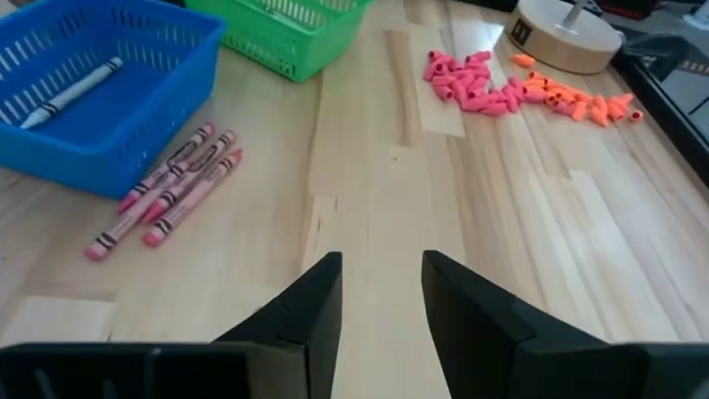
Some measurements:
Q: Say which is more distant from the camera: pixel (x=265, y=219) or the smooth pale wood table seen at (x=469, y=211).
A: the smooth pale wood table seen at (x=469, y=211)
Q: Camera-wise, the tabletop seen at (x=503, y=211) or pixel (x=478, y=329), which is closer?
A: pixel (x=478, y=329)
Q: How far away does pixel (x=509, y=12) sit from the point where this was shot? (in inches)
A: around 21.4 inches
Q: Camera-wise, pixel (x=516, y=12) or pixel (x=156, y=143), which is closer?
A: pixel (x=156, y=143)
